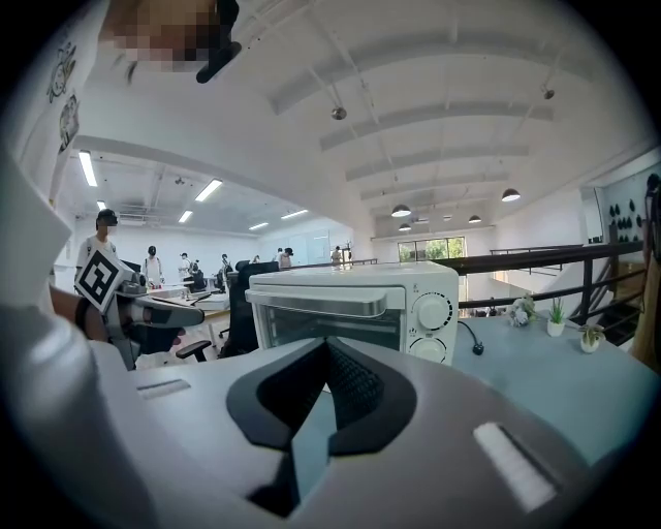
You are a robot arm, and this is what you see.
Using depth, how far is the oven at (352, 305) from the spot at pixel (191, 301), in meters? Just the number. 1.70
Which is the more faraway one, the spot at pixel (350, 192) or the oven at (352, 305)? spot at pixel (350, 192)
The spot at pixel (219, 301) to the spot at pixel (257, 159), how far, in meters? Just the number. 1.88
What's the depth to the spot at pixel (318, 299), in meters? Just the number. 0.21
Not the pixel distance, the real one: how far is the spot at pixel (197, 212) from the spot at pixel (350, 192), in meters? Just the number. 5.01
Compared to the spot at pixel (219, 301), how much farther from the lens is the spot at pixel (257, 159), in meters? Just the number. 0.78
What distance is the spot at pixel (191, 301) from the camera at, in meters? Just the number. 1.18
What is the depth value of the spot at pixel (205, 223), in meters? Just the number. 4.54
